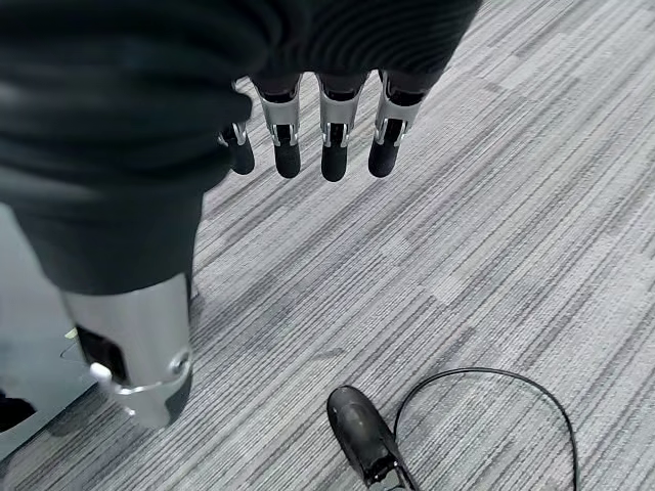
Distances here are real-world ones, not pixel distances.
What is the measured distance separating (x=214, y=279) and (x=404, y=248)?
344 millimetres

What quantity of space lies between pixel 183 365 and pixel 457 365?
46.3cm

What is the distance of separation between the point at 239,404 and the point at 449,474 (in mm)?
296

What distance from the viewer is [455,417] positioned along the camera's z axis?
1.414 feet

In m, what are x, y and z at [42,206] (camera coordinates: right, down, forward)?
(-0.039, -0.008, 0.047)

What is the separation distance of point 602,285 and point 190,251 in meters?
0.61

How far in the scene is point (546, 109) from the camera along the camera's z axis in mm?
644

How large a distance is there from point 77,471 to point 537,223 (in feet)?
2.67

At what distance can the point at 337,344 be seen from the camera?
0.50 metres

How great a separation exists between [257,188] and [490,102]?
1.716 feet

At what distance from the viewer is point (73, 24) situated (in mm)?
39

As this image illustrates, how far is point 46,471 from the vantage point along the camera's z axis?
47.8cm

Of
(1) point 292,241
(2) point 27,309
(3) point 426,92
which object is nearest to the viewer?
(3) point 426,92

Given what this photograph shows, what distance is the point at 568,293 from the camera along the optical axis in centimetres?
47.9

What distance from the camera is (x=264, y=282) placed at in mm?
566

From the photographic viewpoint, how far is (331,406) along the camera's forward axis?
450mm

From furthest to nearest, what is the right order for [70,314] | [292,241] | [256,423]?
[292,241] → [256,423] → [70,314]

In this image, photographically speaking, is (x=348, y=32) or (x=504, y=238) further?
(x=504, y=238)

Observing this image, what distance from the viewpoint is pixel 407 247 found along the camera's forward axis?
55.3 centimetres

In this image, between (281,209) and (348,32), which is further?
(281,209)

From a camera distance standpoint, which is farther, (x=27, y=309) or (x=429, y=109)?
(x=429, y=109)

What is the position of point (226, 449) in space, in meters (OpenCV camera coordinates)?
(-0.118, 0.268, 0.456)

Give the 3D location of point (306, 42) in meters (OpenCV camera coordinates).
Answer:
(-0.001, -0.049, 0.073)
